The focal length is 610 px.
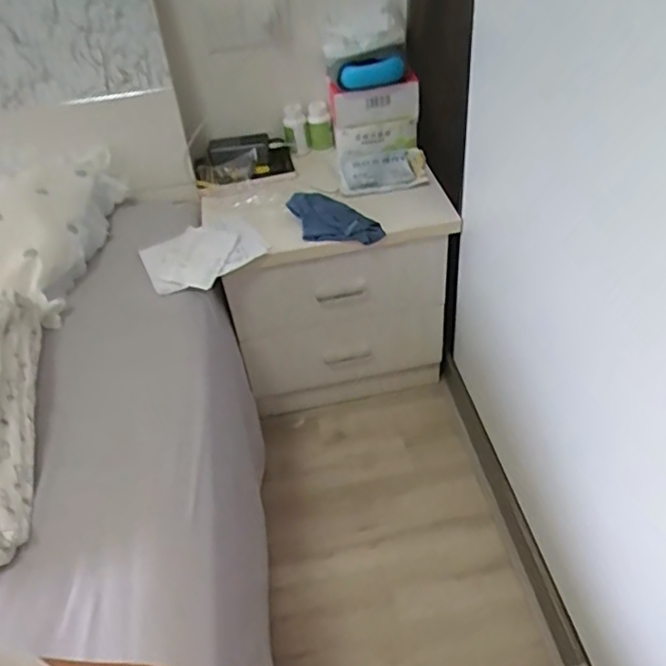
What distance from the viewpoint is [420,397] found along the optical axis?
1.416 metres

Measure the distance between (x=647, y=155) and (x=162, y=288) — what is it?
910 mm

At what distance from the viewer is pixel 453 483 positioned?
125.9cm

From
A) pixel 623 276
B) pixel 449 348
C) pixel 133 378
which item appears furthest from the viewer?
pixel 449 348

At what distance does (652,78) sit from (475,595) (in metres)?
0.968

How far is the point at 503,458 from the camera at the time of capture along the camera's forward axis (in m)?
1.268

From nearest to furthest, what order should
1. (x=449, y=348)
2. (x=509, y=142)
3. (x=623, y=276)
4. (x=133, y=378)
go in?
(x=133, y=378) → (x=509, y=142) → (x=623, y=276) → (x=449, y=348)

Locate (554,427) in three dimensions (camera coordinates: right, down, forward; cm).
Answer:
(46.4, 19.8, 127.4)

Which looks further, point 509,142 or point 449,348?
point 449,348

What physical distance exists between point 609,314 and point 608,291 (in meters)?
0.047

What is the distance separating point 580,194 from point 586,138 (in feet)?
0.346

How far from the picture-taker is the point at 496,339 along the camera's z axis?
1300mm

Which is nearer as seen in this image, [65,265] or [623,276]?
[65,265]

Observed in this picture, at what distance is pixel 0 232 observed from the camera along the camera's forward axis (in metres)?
0.958

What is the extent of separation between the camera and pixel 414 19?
118.0cm

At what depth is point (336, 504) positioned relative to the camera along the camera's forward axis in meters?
1.260

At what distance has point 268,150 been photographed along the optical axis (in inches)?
50.74

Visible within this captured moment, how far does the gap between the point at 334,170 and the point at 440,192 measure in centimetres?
27.0

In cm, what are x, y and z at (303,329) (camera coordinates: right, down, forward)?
(-6.2, -0.7, 126.8)

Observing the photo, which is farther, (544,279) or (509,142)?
(544,279)

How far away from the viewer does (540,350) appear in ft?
4.208

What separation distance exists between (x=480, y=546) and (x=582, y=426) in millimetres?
331

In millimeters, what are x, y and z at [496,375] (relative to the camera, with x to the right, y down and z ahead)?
(356, 92, 1321)
